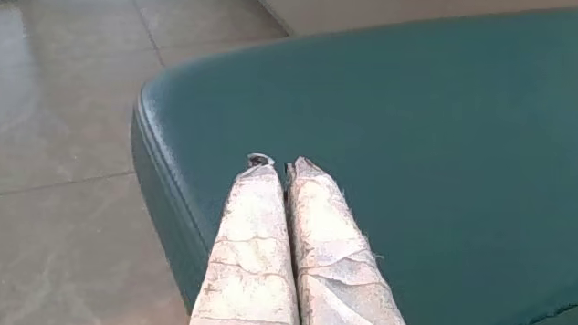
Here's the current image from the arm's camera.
Could you estimate how far the spot at (106, 310) is from the camera? -> 3.2ft, roughly.
What depth would a depth sensor at the camera report for the spot at (287, 1)? -> Estimated at 5.3ft.
Let me know the depth of the spot at (68, 162). -> About 4.4ft.
The spot at (392, 10) is how far from the camera? -> That's 3.8ft.
Depth to the spot at (249, 23), please. -> Its depth is about 6.9ft.
